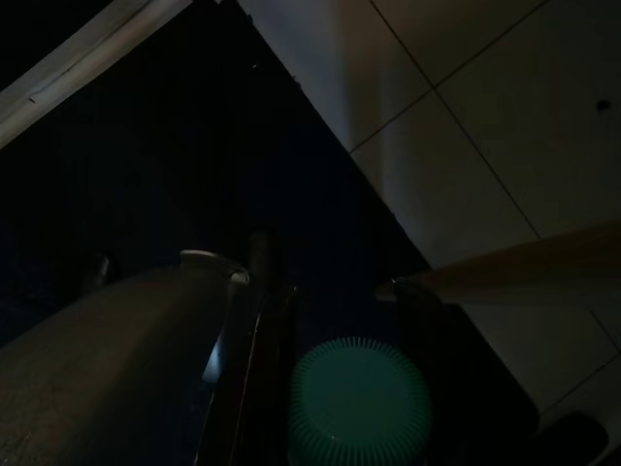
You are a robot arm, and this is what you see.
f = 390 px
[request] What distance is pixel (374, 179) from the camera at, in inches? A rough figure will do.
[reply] 27 inches.
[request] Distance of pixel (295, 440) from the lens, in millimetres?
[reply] 69 millimetres.
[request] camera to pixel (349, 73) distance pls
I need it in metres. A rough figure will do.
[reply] 0.66 metres.
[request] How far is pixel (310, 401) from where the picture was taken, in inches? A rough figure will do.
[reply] 3 inches.
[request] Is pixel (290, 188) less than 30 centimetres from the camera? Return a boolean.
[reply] False
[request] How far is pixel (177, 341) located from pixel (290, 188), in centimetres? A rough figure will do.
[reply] 49 centimetres.
